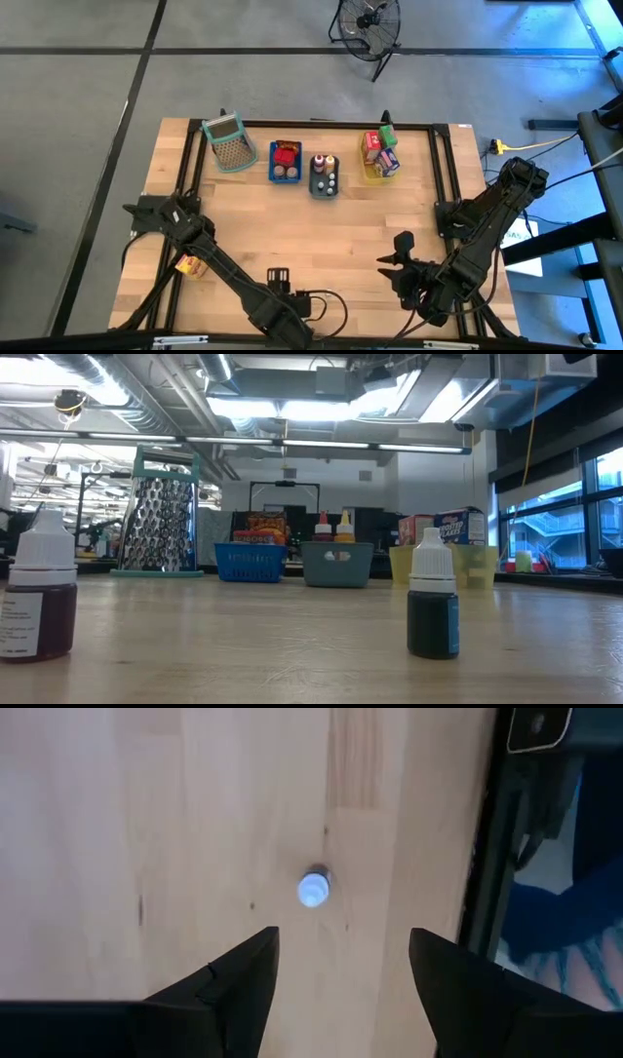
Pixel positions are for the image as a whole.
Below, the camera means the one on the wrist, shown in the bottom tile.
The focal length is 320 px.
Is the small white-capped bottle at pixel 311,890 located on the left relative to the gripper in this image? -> Yes.
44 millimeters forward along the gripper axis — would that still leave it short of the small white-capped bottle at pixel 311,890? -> Yes.
